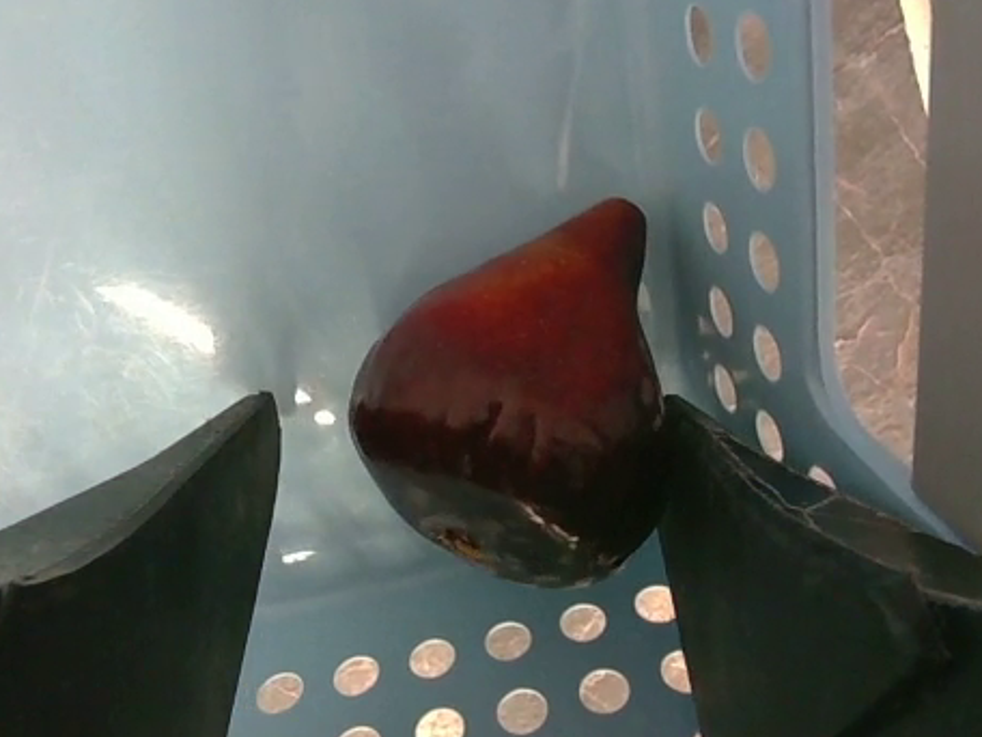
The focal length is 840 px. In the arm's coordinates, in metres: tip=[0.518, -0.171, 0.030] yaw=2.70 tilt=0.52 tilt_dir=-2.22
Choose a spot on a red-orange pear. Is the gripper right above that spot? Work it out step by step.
Red-orange pear: pixel (507, 404)
Where the gripper would land: (461, 405)
Gap right in the picture ≈ 0.005 m
Gap up in the picture ≈ 0.011 m
Picture right, in the arm's axes = (cos(yaw), sin(yaw)) = (cos(2.70), sin(2.70)) = (-0.904, 0.427)
Picture up, in the arm's axes = (-sin(yaw), cos(yaw)) = (-0.427, -0.904)
Move = gap right · picture right + gap up · picture up = 0.005 · (-0.904, 0.427) + 0.011 · (-0.427, -0.904) = (-0.009, -0.008) m
Target = tip + move = (0.518, -0.171) + (-0.009, -0.008) = (0.509, -0.179) m
Distance to move = √((-0.009)² + (-0.008)²) = 0.012 m
Lined up (within 0.02 m)? 0.012 < 0.02, so yes
